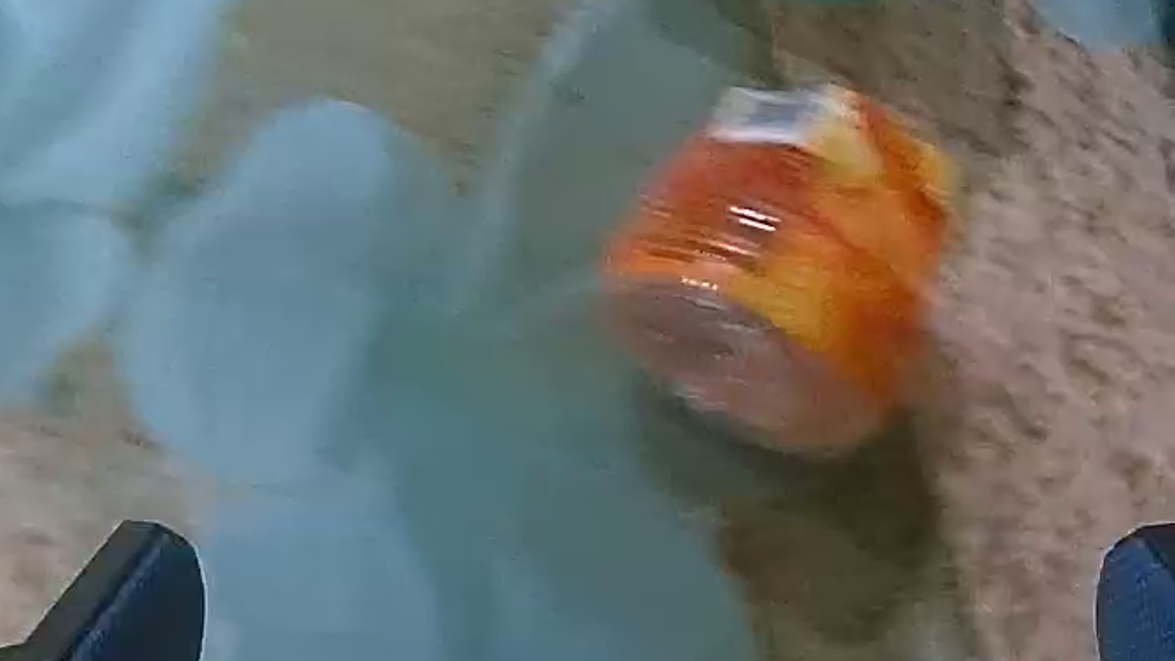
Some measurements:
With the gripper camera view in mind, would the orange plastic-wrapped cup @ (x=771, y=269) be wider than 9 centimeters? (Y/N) N
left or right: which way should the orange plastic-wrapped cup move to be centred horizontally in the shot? left
